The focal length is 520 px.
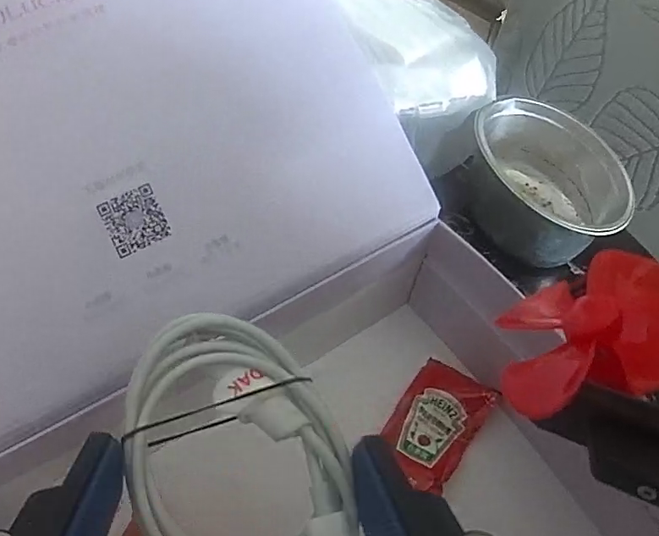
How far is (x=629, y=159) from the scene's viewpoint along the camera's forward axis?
0.379 meters

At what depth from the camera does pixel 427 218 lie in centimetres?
20.5

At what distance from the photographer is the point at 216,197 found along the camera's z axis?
166 mm

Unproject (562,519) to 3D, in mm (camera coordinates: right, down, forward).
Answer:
(104, 103, 188)

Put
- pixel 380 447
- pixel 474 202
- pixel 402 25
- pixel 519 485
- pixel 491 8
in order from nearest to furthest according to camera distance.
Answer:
pixel 380 447 < pixel 519 485 < pixel 402 25 < pixel 474 202 < pixel 491 8

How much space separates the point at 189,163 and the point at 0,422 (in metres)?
0.103

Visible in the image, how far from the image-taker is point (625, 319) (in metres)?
0.098

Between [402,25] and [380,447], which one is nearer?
[380,447]

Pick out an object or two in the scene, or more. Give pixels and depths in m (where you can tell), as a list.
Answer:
- coiled white cable [231,436]
- metal bowl [551,190]: 0.307 m
- fan [611,342]: 0.098 m
- clear plastic bag [416,39]
- open white box [551,521]: 0.188 m
- ketchup sachet [435,427]: 0.204 m

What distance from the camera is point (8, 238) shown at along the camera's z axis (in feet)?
0.445

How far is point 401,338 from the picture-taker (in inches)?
9.24

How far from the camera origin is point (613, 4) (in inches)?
13.76

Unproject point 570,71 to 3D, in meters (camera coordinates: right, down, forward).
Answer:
(0.214, -0.169, 0.393)

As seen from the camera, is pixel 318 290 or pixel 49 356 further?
pixel 318 290

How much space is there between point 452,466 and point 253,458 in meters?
0.080

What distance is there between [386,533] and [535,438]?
0.143 m

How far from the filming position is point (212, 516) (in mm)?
177

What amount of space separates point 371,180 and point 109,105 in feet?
0.320
